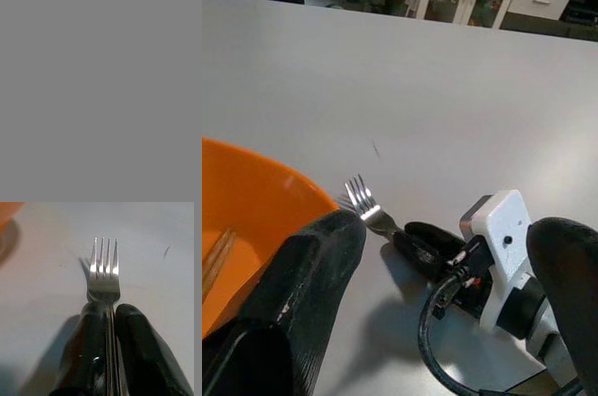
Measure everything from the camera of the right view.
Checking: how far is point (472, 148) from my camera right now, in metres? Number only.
0.438
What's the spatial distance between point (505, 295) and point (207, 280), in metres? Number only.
0.210
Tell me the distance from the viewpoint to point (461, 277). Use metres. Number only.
0.202
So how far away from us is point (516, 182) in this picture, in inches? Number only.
16.1
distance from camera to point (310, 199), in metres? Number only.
0.259
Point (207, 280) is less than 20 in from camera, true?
yes
